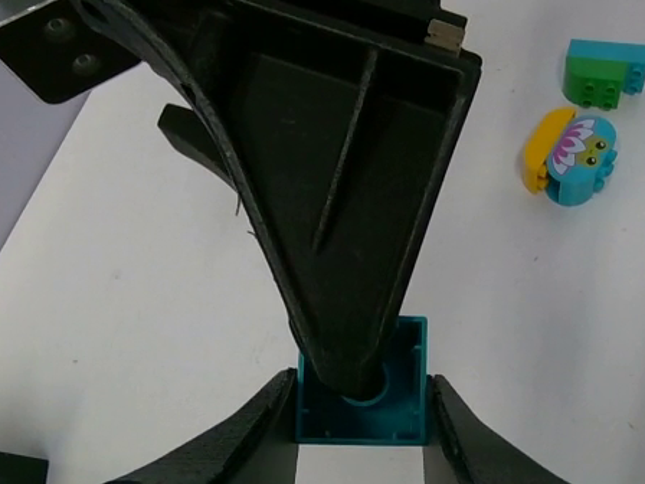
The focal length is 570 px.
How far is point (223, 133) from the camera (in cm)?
13.0
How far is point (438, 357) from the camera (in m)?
0.413
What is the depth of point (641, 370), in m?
0.379
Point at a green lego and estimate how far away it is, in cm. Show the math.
Position in the image: (593, 82)
Endpoints: (565, 80), (622, 86)
Size in the image = √((622 − 565)² + (86 − 80)²) = 57 px
Actual size ≈ 4.4 cm
Distance = focal length × actual size ÷ size in the image = 570 × 4.4 ÷ 57 = 44.0 cm
